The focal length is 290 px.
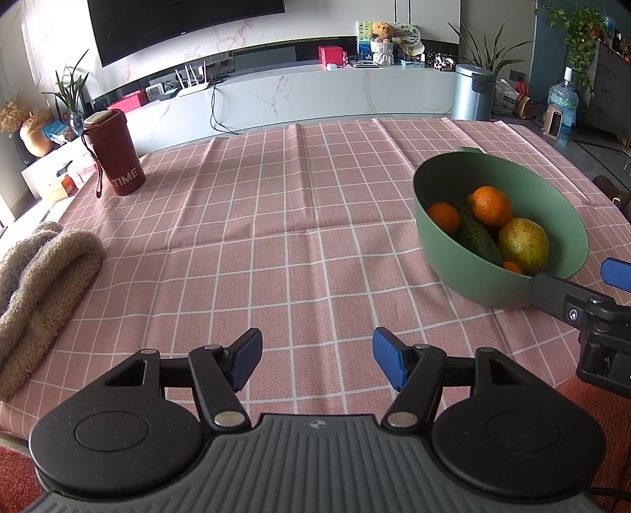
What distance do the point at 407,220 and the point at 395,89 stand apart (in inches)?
62.09

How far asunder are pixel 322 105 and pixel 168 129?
94.6 centimetres

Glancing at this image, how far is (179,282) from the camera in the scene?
11.89 inches

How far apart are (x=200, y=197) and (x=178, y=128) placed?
146.4 centimetres

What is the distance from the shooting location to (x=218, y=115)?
1.500 m

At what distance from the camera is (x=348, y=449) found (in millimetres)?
51

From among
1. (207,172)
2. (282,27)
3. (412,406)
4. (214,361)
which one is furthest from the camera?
(282,27)

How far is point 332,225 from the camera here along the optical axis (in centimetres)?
34.3

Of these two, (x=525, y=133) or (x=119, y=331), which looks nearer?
(x=119, y=331)

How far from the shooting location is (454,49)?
4.826 ft

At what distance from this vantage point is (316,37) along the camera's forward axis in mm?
1423

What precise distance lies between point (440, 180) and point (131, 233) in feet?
1.391

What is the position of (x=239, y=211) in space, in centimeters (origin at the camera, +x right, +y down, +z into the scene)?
(-10.4, -7.0, 37.9)

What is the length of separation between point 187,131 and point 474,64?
1957mm

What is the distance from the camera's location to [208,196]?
1.354 feet

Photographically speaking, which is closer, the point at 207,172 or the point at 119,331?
the point at 119,331

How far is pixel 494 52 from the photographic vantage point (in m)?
1.319

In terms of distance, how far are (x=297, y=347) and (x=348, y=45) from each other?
1943 mm

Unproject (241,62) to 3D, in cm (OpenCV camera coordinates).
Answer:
(-47.8, -127.9, 151.2)

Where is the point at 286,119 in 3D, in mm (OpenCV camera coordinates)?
(-180, -855, 1590)

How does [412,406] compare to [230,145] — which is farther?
[230,145]

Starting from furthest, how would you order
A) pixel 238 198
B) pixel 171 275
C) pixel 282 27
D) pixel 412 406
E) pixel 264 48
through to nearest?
pixel 264 48, pixel 282 27, pixel 238 198, pixel 171 275, pixel 412 406

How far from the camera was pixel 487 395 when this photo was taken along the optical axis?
0.062 m
